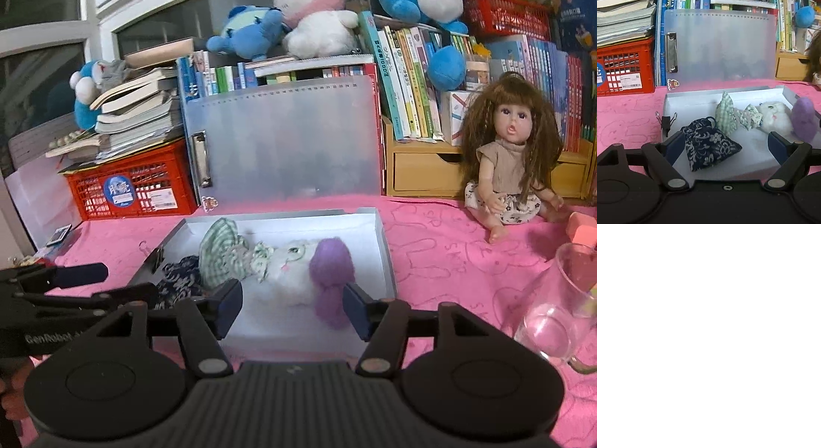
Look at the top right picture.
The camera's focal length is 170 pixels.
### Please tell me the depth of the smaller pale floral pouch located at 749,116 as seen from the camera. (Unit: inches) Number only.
11.8

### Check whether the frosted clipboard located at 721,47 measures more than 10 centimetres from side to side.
Yep

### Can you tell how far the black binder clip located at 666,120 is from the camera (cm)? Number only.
26.9

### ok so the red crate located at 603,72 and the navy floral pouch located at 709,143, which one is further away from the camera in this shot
red crate

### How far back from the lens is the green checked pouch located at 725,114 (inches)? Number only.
10.6

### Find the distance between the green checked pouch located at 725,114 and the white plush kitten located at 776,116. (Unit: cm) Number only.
9.6

